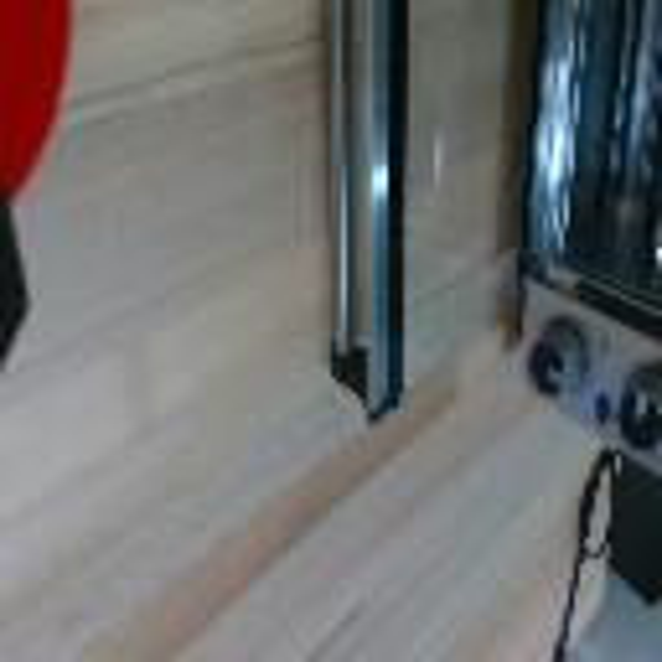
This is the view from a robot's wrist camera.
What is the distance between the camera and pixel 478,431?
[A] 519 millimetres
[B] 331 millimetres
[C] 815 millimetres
[A]
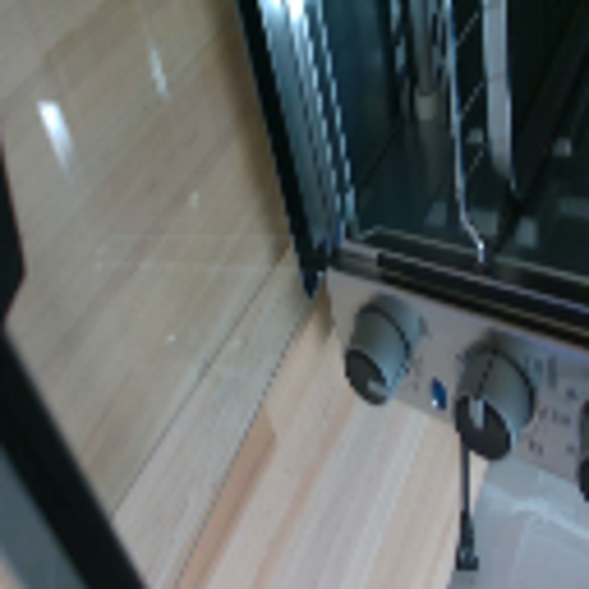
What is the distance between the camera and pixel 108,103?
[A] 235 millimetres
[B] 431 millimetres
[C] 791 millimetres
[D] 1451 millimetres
[A]
